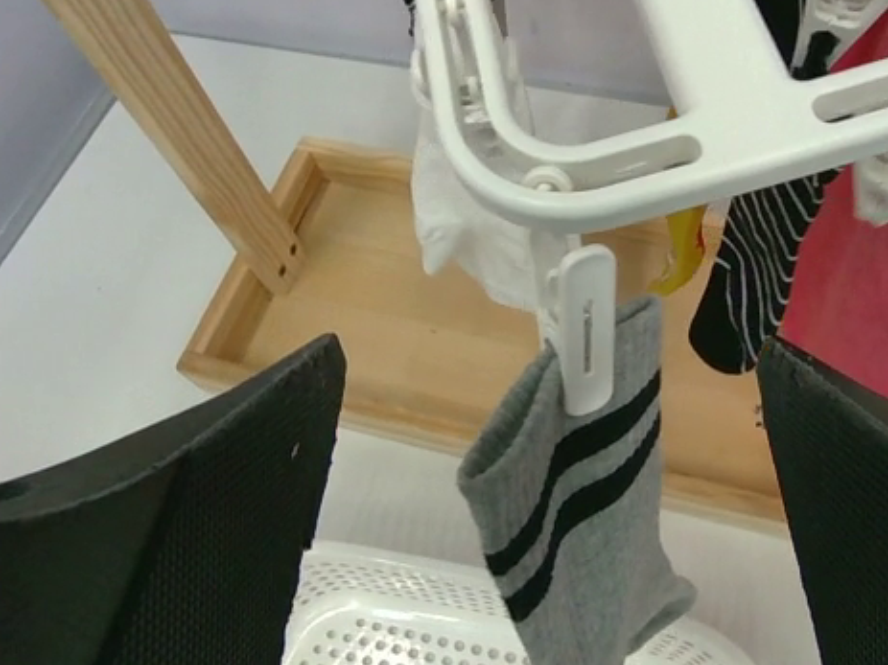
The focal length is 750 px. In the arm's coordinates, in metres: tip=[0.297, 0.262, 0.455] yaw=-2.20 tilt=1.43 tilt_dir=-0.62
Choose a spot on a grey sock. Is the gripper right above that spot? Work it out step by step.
Grey sock: at (560, 487)
Where the gripper would land: (549, 389)
Offset right in the image: about 0.001 m
Offset up in the image: about -0.015 m
Image right, in the arm's axes = (cos(yaw), sin(yaw)) = (cos(-2.20), sin(-2.20)) = (-0.589, -0.808)
Image up, in the arm's axes = (-sin(yaw), cos(yaw)) = (0.808, -0.589)
Move = offset right * image right + offset up * image up = 0.001 * (-0.589, -0.808) + (-0.015) * (0.808, -0.589) = (-0.013, 0.008) m
New position = tip + move = (0.297, 0.262) + (-0.013, 0.008) = (0.284, 0.270) m
Length of the move = sqrt((-0.013)^2 + 0.008^2) = 0.015 m
Lined up (within 0.02 m)? 0.015 < 0.02, so yes
